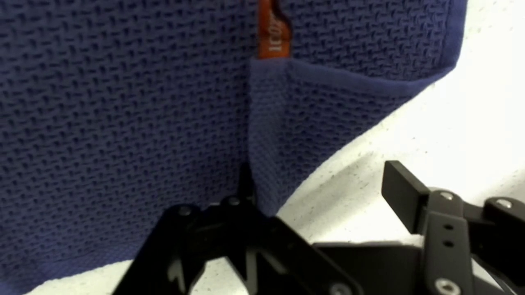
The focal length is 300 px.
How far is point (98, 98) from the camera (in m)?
0.113
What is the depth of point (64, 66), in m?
0.104
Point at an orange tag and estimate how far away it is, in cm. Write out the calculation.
Location: (275, 39)
Endpoints: (258, 29), (290, 29)
Size in the image = 290 - 258 = 32 px
Real size ≈ 1.2 cm
Distance from the camera = focal length × real size / size in the image = 300 × 1.2 / 32 = 11.2 cm
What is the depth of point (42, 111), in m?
0.111
